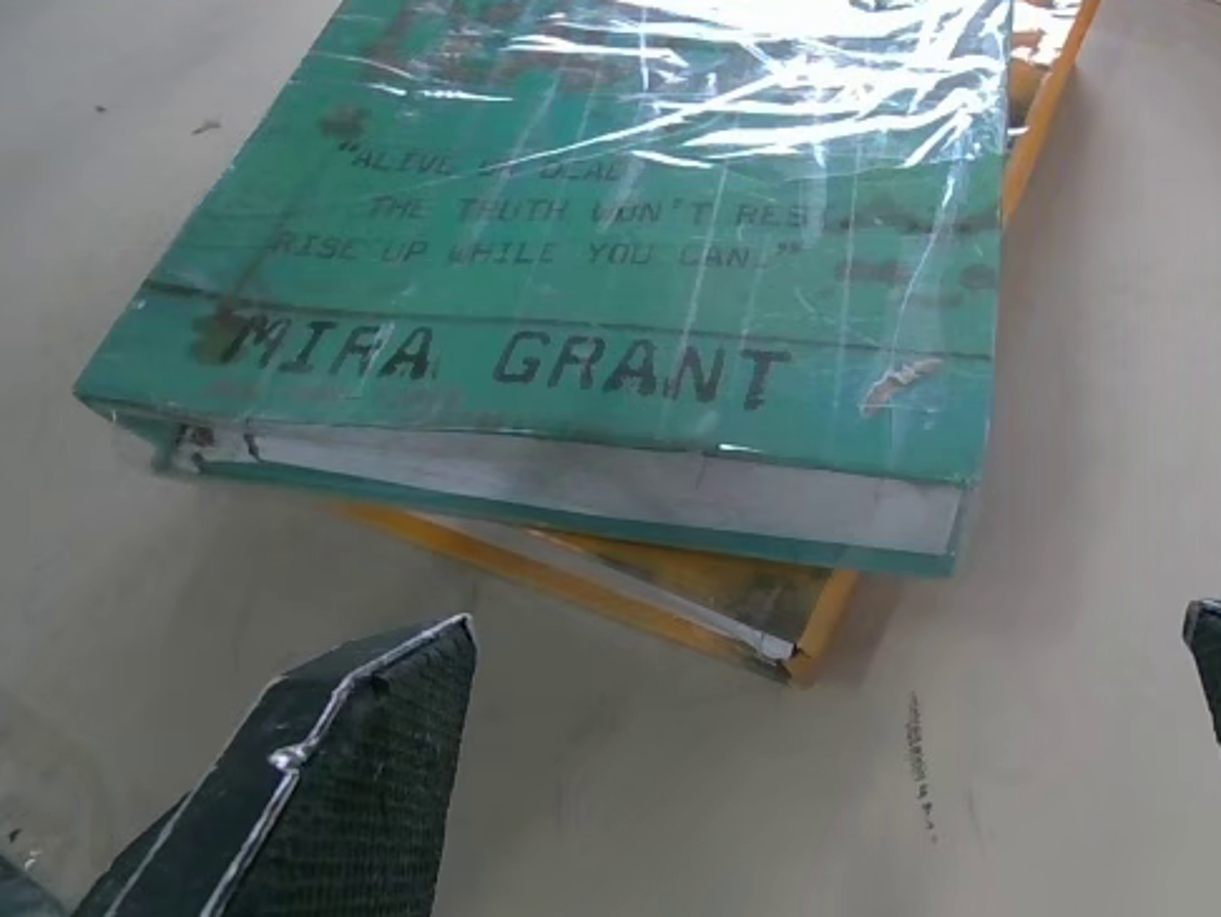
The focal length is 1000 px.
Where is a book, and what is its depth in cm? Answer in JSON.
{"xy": [606, 229], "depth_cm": 20.0}
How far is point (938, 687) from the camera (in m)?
0.189
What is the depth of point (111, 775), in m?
0.182
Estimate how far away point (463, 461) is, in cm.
18.1
